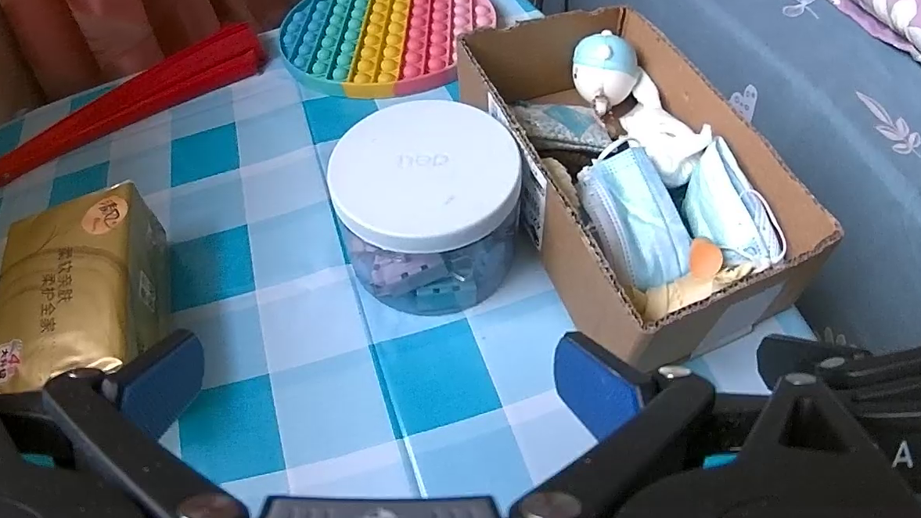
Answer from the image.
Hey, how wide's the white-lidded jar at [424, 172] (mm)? It measures about 90 mm.
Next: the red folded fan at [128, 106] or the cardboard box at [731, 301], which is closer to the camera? The cardboard box is closest.
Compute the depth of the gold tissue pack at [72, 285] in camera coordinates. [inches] The depth is 10.9 in.
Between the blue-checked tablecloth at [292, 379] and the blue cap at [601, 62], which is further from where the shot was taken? The blue cap is the farther one.
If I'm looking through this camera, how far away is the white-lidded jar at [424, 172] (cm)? Looks like 28.6 cm.
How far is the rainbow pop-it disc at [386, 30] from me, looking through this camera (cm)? It's 49.4 cm away.
